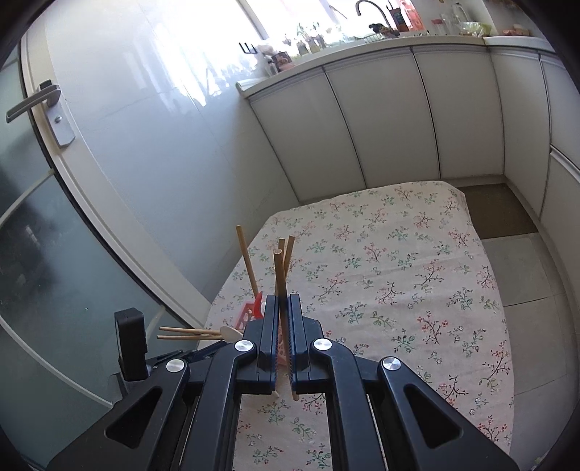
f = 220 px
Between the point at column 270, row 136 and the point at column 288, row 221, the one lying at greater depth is the point at column 270, row 136.
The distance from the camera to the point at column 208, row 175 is 72 cm.
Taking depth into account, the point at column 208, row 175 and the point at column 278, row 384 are 67 cm apart.
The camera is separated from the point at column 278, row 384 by 33 cm.
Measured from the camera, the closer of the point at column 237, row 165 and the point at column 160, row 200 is the point at column 160, row 200.
